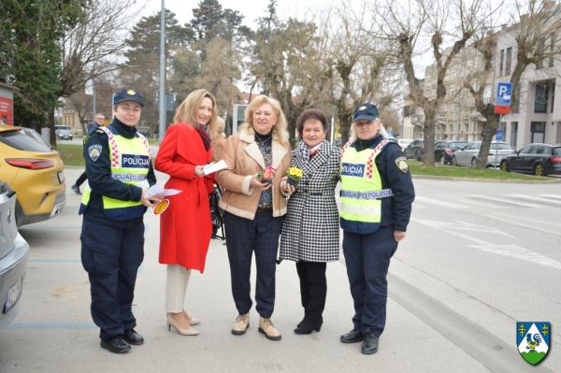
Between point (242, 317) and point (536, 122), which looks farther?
point (536, 122)

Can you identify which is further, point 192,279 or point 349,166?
point 192,279

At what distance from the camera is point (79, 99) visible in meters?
68.1

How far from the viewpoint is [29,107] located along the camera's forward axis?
22.0 metres

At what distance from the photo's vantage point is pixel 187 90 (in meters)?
66.6

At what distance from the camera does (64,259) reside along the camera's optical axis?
6953 millimetres

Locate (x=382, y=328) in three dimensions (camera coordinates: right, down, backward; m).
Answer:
(0.80, 1.12, -4.28)

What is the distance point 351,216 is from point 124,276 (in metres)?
1.82

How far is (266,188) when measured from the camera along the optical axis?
4258mm

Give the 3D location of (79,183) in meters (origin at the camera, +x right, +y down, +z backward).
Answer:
(-4.78, -0.07, -13.00)

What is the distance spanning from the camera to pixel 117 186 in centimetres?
395

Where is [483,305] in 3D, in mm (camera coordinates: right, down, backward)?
(2055, 1200, -5508)

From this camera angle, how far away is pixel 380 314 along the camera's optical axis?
14.0ft

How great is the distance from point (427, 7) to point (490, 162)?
10392 mm

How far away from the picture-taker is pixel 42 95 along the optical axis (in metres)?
23.0

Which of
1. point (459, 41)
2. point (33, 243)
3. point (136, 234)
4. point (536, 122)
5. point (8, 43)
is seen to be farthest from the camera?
point (536, 122)

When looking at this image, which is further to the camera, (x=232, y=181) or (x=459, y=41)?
(x=459, y=41)

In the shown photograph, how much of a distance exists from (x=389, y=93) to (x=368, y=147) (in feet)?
98.9

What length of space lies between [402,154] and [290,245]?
1.16 meters

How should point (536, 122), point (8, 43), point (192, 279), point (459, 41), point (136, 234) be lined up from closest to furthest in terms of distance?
point (136, 234)
point (192, 279)
point (8, 43)
point (459, 41)
point (536, 122)

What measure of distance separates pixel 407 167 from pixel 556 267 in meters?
4.21

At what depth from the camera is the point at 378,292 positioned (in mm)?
4238

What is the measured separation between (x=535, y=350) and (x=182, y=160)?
319cm
